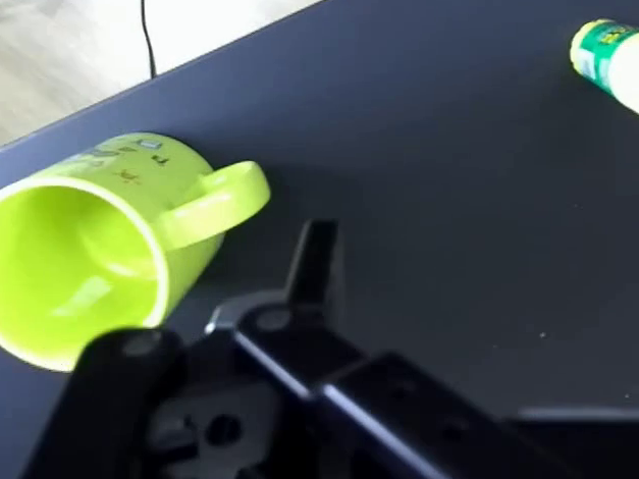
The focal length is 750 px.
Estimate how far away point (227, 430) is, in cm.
11.4
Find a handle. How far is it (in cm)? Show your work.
Position in the image: (233, 188)
Endpoints: (163, 229), (265, 178)
Size in pixels = sqrt((265 - 163)^2 + (229 - 178)^2) = 114 px
True size ≈ 5.0 cm
Depth = focal length * true size / size in pixels = 750 * 5.0 / 114 = 32.9 cm
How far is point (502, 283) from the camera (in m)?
0.401
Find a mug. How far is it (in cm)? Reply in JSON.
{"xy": [89, 244], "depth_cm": 37.7}
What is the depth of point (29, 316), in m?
0.331
